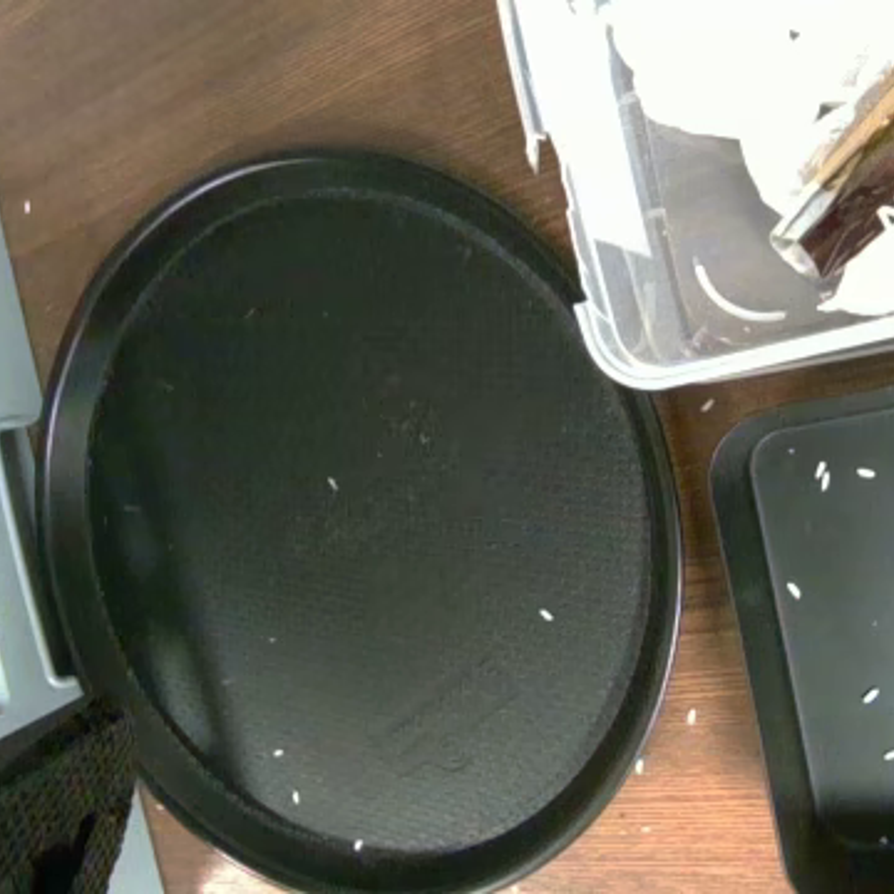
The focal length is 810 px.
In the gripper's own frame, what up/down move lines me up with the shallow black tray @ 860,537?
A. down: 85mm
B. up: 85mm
A
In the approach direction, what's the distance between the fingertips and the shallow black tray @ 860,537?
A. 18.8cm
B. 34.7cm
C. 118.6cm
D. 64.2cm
A
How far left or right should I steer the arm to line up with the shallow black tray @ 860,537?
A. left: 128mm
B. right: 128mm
B
